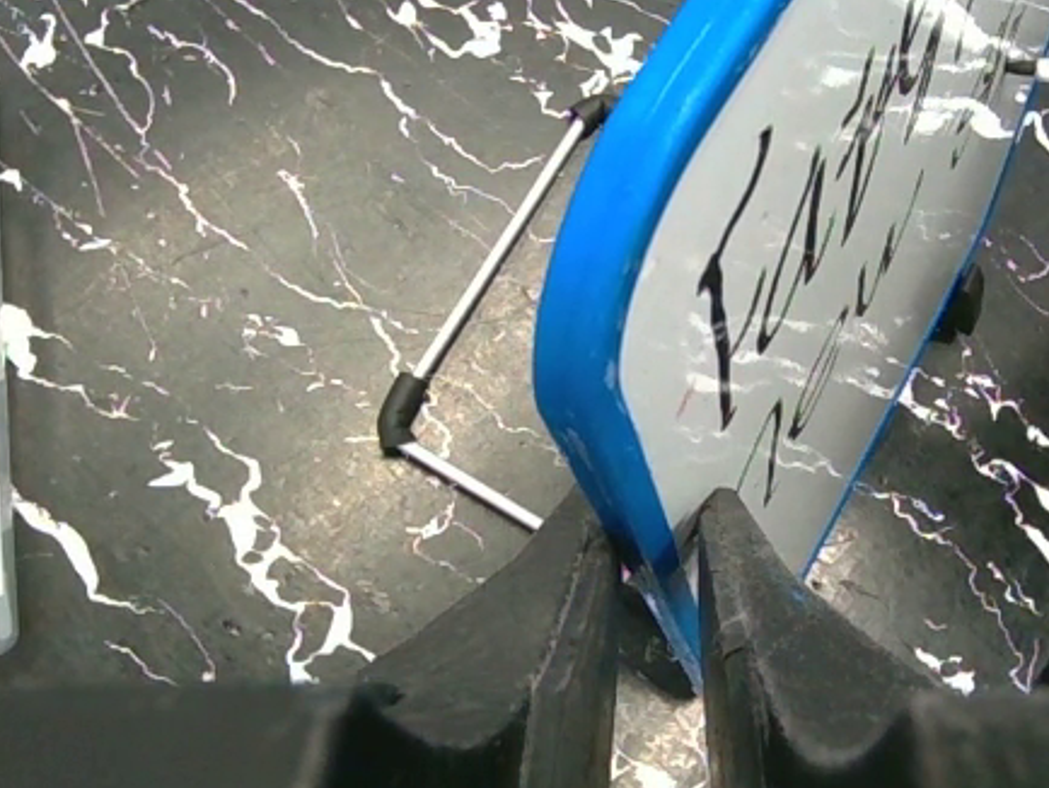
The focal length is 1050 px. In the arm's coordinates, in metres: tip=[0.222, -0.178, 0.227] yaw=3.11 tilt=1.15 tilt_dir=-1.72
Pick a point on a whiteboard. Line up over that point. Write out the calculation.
Whiteboard: at (738, 172)
Going straight down, the gripper lands at: (654, 499)
Gap right in the image ≈ -0.009 m (measured parallel to the ground, though from here the point appears right of the landing spot)
Gap up in the image ≈ 0.019 m
Image right, in the arm's axes = (cos(yaw), sin(yaw)) = (cos(3.11), sin(3.11)) = (-1.000, 0.032)
Image up, in the arm's axes = (-sin(yaw), cos(yaw)) = (-0.032, -1.000)
Move = gap right × image right + gap up × image up = -0.009 × (-1.000, 0.032) + 0.019 × (-0.032, -1.000) = (0.008, -0.019) m
Goal = tip + move = (0.222, -0.178) + (0.008, -0.019) = (0.230, -0.197) m
Distance to move = √(0.008² + (-0.019)²) = 0.021 m
Lined up to begin with (within 0.02 m)? 0.021 ≥ 0.02, so no
